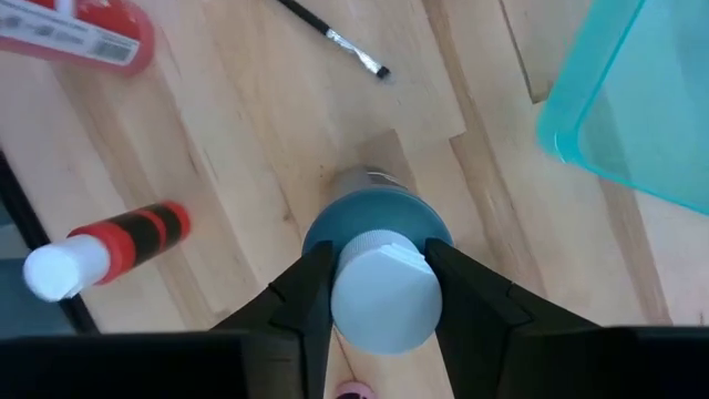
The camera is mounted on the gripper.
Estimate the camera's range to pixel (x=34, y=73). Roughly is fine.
25 centimeters

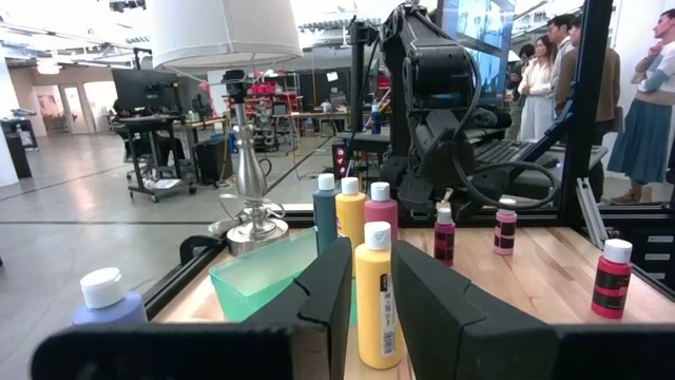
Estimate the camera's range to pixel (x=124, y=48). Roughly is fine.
497 centimeters

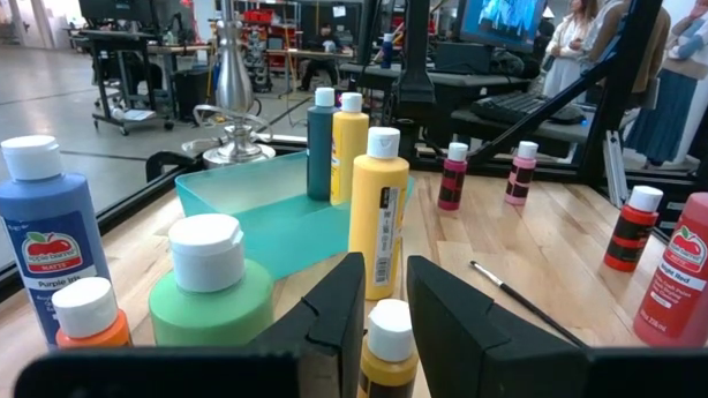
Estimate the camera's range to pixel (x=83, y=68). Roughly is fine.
517 centimeters

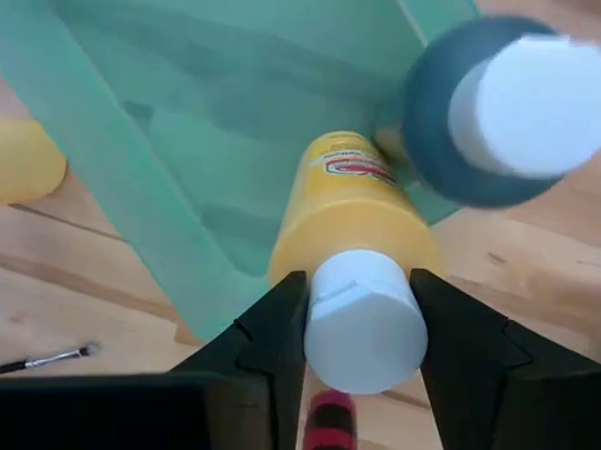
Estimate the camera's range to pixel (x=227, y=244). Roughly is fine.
26 centimeters

